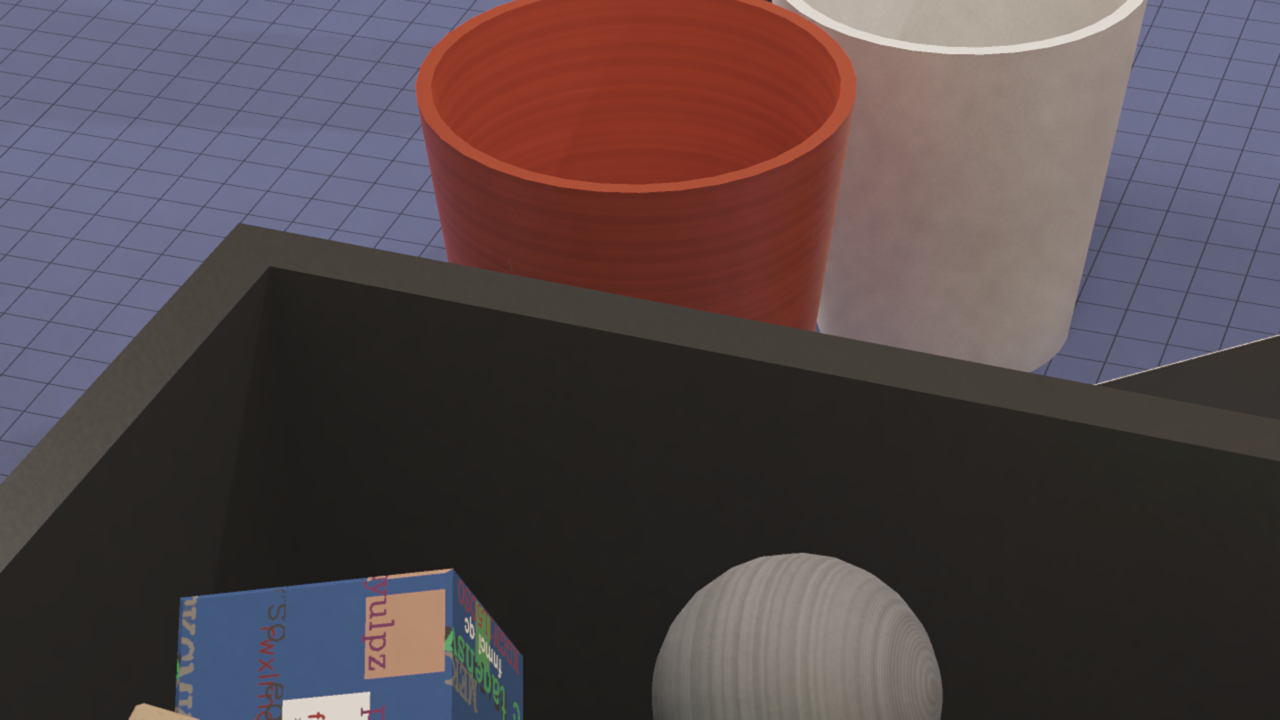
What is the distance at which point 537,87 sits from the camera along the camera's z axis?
0.696 metres

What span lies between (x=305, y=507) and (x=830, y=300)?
19.5 centimetres

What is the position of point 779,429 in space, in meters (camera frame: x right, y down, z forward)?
(0.022, 0.011, 0.550)

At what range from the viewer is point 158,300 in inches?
30.99

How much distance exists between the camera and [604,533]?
0.574 meters

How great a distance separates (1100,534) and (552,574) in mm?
99

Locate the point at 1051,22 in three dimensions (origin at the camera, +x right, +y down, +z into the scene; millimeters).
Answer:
(92, -76, 764)

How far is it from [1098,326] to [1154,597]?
0.239 m

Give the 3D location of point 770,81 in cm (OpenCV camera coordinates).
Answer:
(2.6, -5.6, 69.0)

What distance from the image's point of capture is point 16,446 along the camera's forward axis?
0.738 metres

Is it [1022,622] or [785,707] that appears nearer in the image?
[785,707]

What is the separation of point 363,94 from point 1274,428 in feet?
1.279

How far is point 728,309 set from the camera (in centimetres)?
64.7

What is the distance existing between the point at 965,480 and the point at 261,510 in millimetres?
125

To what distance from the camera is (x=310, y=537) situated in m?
0.598

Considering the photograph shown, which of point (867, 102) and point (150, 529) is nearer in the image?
point (150, 529)

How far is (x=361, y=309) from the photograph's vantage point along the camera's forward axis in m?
0.567

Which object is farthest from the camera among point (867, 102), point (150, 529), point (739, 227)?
point (867, 102)

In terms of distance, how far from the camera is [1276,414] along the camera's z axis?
72.9cm

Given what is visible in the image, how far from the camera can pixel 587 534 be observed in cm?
57.6

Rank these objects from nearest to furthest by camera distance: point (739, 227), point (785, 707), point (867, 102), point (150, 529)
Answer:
point (785, 707) < point (150, 529) < point (739, 227) < point (867, 102)

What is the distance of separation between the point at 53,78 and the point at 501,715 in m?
0.445
